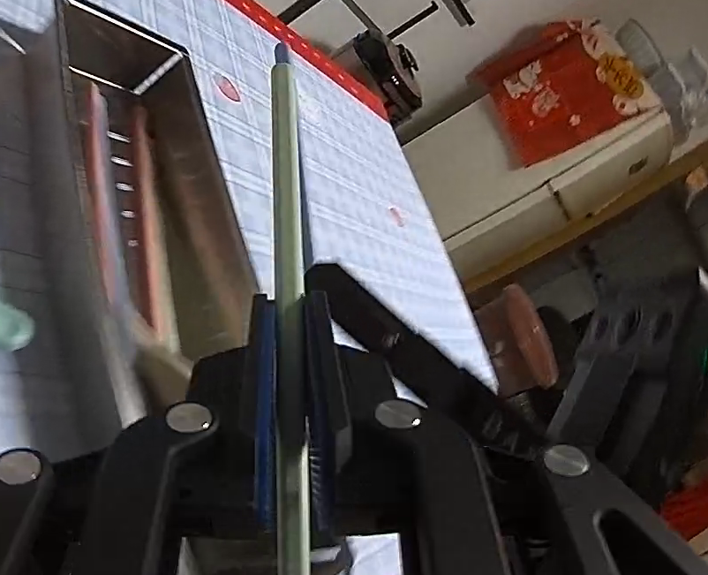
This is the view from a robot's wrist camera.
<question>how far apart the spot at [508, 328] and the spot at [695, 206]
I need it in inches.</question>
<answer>119.3</answer>
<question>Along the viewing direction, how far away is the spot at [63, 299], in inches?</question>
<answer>7.4</answer>
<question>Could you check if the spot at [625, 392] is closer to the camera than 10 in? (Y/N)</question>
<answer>Y</answer>
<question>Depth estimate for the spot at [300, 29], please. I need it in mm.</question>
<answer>1522</answer>
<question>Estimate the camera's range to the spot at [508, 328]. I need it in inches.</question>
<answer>45.6</answer>
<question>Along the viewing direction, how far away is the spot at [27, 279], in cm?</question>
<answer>18.7</answer>
